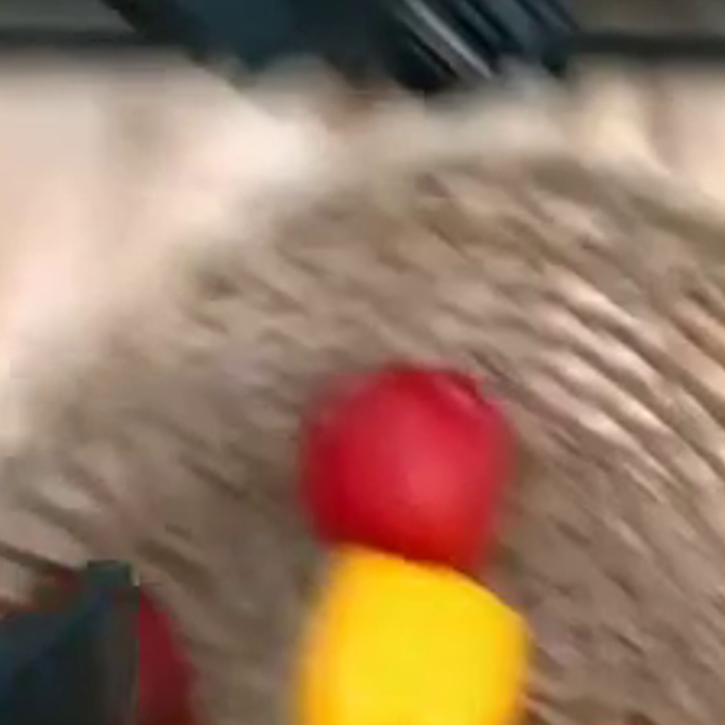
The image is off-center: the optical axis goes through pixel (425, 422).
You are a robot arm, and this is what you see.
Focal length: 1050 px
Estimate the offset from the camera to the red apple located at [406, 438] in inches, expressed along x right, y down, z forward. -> (-0.1, 0.2, 14.3)
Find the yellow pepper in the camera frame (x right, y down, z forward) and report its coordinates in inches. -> (0.0, 2.9, 13.0)
